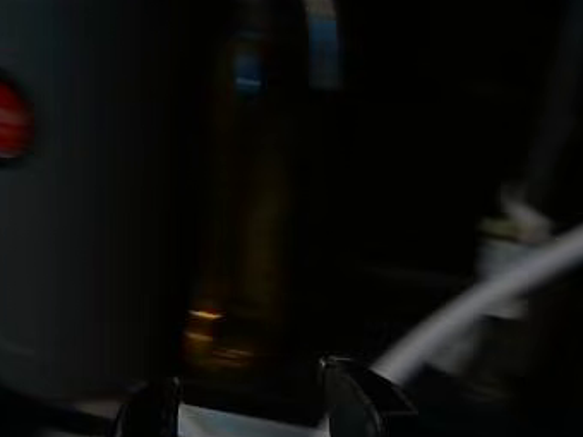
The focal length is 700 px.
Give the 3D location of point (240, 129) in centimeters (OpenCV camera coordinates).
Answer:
(-2.8, -4.7, 36.7)

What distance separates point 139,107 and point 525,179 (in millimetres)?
204

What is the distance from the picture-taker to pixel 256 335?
16.04 inches

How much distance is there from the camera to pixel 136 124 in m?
0.326

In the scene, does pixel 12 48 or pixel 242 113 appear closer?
pixel 12 48

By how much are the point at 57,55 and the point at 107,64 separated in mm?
22

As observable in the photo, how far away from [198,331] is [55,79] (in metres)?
0.174

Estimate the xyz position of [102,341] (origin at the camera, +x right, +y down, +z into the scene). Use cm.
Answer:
(-10.3, 6.6, 35.9)

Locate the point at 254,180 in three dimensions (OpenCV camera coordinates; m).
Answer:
(-0.022, -0.021, 0.376)

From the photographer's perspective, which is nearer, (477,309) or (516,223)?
(477,309)

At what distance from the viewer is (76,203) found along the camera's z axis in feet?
1.067

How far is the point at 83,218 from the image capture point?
329mm

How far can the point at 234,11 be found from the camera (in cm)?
35.5

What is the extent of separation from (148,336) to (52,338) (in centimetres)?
5.5

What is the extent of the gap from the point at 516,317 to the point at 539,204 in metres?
0.061

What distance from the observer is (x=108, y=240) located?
1.115ft

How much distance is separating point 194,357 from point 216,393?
0.029 m

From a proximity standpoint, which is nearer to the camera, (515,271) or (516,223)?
(515,271)

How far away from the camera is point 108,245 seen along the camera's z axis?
0.341 m

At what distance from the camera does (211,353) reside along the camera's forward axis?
1.346ft

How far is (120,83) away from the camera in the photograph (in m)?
0.316
